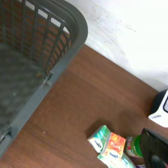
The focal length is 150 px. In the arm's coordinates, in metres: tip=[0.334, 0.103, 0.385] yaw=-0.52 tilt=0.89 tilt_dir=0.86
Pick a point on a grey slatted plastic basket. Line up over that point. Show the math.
Grey slatted plastic basket: pixel (70, 28)
Going straight down, the gripper lands at: (34, 147)
Gap right in the image ≈ 0.041 m
Gap up in the image ≈ 0.226 m
Image right, in the arm's axes = (cos(yaw), sin(yaw)) = (cos(-0.52), sin(-0.52)) = (0.868, -0.497)
Image up, in the arm's axes = (-sin(yaw), cos(yaw)) = (0.497, 0.868)
Move = gap right × image right + gap up × image up = 0.041 × (0.868, -0.497) + 0.226 × (0.497, 0.868) = (0.148, 0.176) m
Goal = tip + move = (0.334, 0.103) + (0.148, 0.176) = (0.482, 0.279) m
Distance to move = √(0.148² + 0.176²) = 0.230 m
Lined up before the move (within 0.02 m)? 0.230 ≥ 0.02, so no
